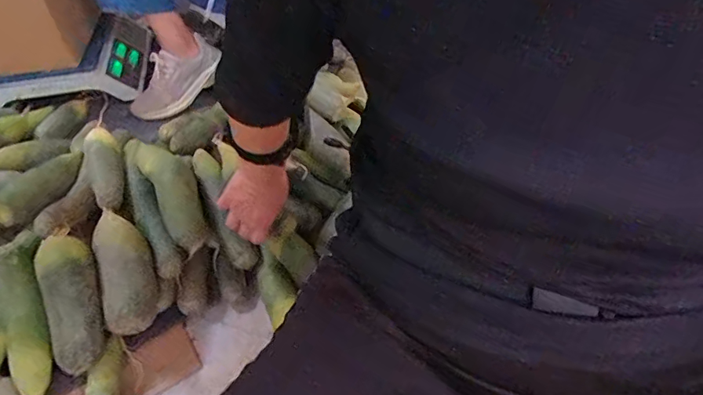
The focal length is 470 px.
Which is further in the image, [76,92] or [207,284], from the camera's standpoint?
[76,92]

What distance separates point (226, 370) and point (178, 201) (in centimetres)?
27.3

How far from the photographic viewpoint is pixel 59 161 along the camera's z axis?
80.7 cm

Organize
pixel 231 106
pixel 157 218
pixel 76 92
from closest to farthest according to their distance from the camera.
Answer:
pixel 231 106 → pixel 157 218 → pixel 76 92

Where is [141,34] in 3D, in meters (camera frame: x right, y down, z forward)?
(-0.538, -0.417, 1.211)

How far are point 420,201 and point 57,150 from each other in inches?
37.42

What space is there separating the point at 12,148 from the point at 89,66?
0.928ft

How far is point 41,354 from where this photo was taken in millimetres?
682

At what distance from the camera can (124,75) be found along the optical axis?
115.8 centimetres

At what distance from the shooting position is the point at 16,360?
2.203ft

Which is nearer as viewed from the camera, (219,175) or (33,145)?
(219,175)

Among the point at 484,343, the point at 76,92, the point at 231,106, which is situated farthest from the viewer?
the point at 76,92

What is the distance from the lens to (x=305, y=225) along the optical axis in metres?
0.762

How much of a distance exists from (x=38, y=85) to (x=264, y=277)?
30.97 inches

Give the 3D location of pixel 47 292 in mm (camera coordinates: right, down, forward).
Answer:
(-403, 126, 629)

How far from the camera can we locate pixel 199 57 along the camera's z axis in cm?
108.7

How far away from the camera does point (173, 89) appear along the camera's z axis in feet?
3.553

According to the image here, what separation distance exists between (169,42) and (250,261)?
567mm

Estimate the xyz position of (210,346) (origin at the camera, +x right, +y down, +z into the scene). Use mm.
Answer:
(-220, 232, 740)

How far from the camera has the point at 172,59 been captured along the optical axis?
1.050 metres

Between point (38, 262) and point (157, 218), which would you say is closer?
point (38, 262)

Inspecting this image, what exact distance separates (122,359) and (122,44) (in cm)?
80.9

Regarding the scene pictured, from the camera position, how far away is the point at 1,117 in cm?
104.4
